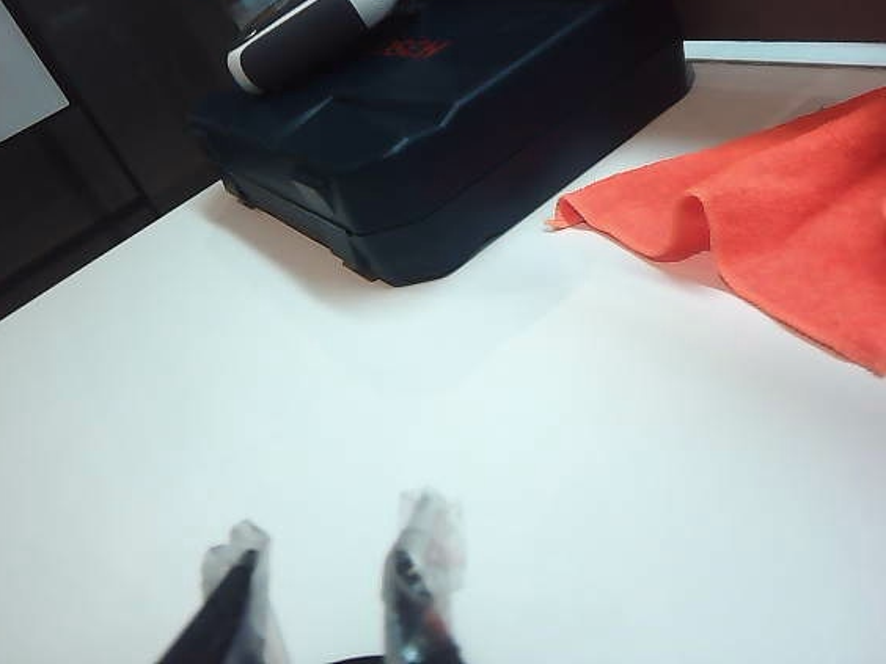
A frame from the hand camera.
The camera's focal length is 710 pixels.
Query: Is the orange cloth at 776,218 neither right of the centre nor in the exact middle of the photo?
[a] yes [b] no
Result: [b]
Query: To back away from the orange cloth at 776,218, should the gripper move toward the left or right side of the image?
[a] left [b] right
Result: [a]
